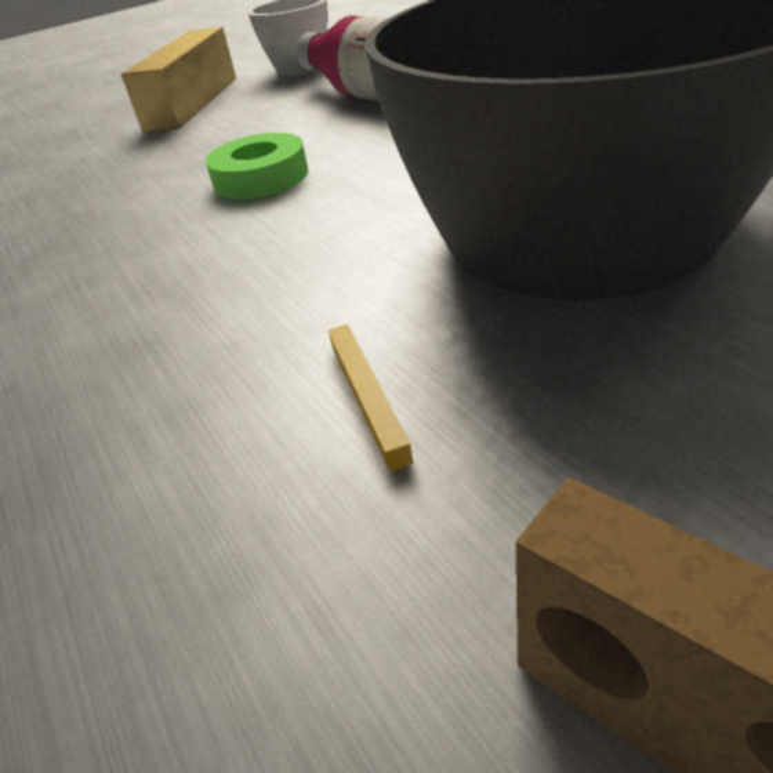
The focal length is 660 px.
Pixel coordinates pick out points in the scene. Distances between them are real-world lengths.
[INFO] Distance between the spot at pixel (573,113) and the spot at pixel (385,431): 0.123 m
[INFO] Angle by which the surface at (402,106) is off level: 82 deg
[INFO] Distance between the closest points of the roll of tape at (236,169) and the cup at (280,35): 0.206 m
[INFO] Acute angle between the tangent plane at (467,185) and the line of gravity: 15 deg
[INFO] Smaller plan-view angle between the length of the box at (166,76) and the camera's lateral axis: 79 deg
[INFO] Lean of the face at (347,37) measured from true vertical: 45 deg
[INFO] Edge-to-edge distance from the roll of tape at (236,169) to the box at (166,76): 0.128 m
